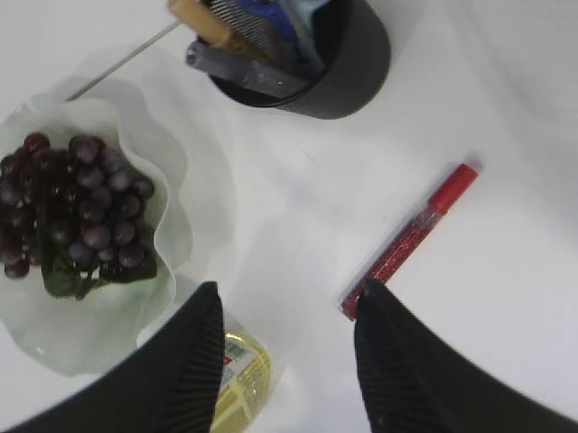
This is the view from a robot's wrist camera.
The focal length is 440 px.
Measured only along the gripper's pointing direction, how far away from the fingertips is the glue pen?
A) 5.8 inches
B) 2.8 inches
C) 1.4 inches
=> A
Before grasping the glue pen, does the gripper need to go left?
A) Yes
B) No
=> B
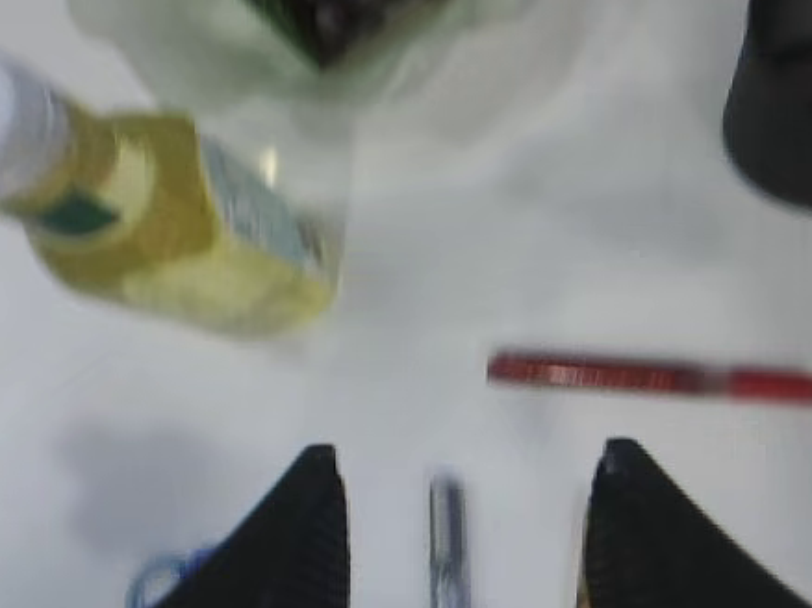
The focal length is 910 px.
Measured only along the gripper's pointing direction, how far away from the fingertips is the red glue pen?
A) 17.1 inches
B) 8.4 inches
=> B
Before grasping the red glue pen, does the gripper need to go left?
A) No
B) Yes
=> A
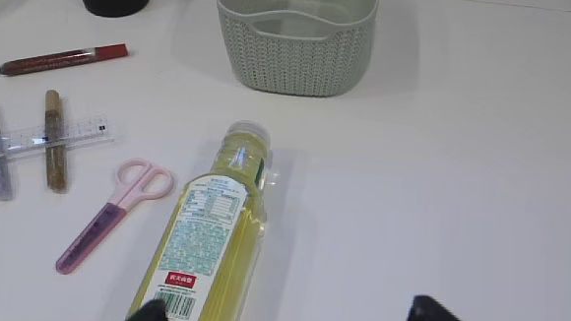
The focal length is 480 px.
Measured only along the gripper's pointing direction, how far away from the fingertips is the green woven basket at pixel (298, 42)?
A) 4.0 inches
B) 9.3 inches
C) 14.2 inches
D) 6.1 inches
=> C
Before grasping the green woven basket, does the gripper need to go left?
A) Yes
B) No
=> B
